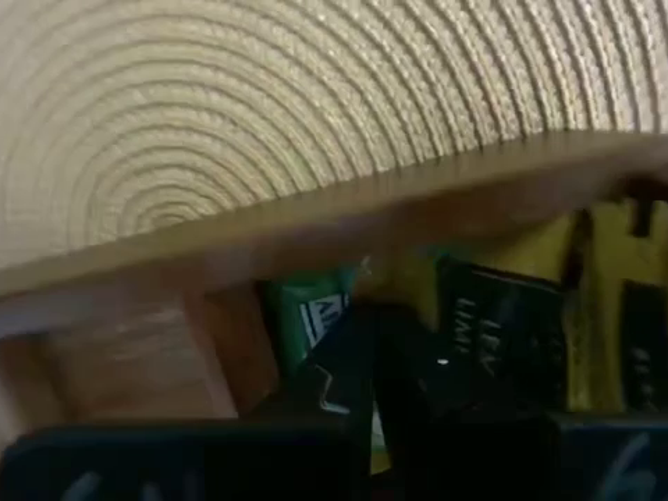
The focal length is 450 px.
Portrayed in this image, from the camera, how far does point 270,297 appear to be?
0.328ft

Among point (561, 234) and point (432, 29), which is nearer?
point (561, 234)

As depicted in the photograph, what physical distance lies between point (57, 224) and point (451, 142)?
4.22 inches

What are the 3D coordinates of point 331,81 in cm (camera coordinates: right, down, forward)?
(-0.1, -4.0, 10.6)

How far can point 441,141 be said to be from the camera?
0.108 metres

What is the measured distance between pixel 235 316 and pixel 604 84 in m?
0.098

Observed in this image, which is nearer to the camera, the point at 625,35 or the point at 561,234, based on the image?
the point at 561,234

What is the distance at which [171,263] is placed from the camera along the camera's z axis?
81 mm

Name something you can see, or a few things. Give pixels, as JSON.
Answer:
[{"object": "dark green-and-yellow tea sachet", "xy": [478, 331]}]

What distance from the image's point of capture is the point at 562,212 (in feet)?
0.246

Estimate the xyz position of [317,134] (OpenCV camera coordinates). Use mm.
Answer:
(-4, -28, 110)

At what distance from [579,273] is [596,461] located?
0.156 feet

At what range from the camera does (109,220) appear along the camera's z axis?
12.2 cm

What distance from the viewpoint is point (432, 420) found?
60 millimetres

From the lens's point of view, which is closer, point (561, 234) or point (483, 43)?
point (561, 234)

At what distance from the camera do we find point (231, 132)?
0.112m

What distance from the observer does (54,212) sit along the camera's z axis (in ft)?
0.407
